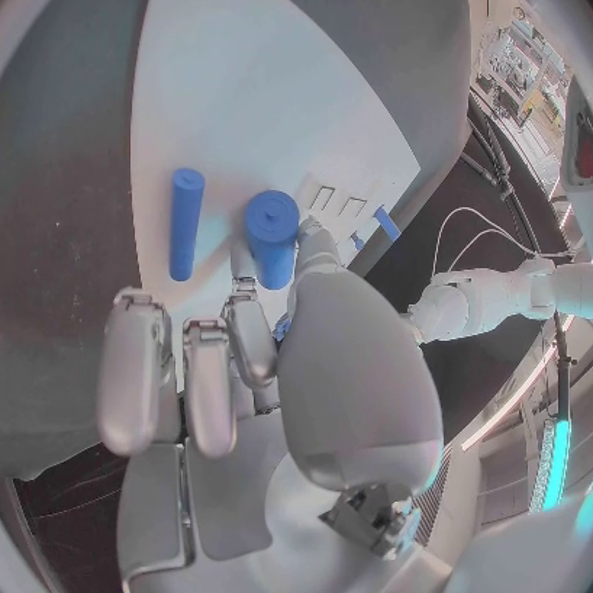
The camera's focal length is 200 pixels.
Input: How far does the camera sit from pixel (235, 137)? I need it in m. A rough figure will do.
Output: 0.08 m, roughly.
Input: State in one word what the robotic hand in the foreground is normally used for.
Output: Grasping
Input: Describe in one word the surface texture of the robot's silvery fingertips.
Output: Smooth
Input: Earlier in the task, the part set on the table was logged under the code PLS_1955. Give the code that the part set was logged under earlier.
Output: The part set was logged under the code PLS_1955.
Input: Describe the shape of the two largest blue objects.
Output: They are both cylindrical.
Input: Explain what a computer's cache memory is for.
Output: Cache memory keeps frequently used data close to the processor so it can be accessed faster.
